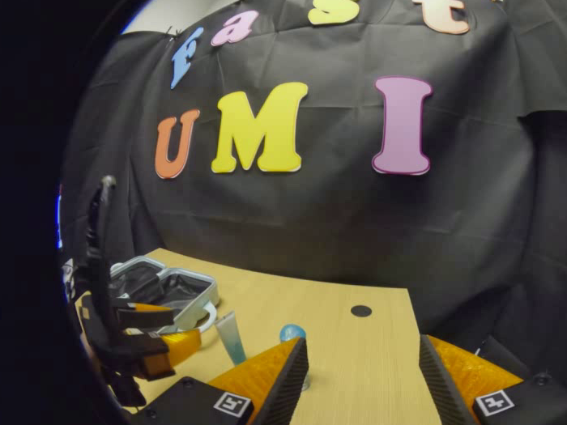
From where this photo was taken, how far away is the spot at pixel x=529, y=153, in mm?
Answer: 513 millimetres.
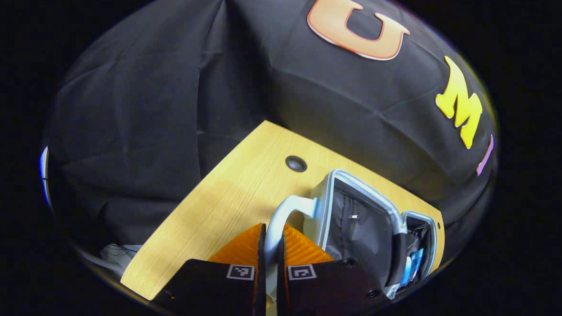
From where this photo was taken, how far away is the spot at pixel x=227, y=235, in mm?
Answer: 178 millimetres.
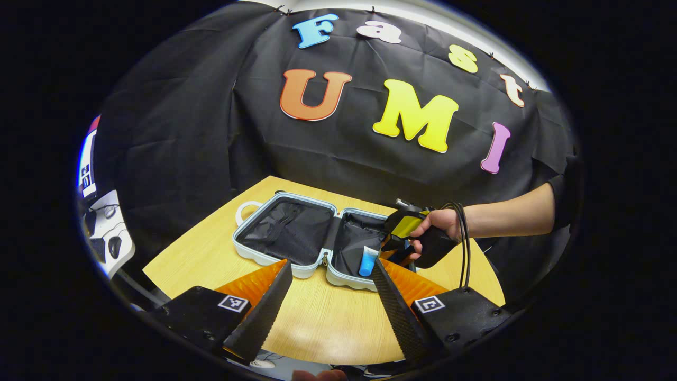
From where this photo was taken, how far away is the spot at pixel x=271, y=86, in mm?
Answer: 587 millimetres.
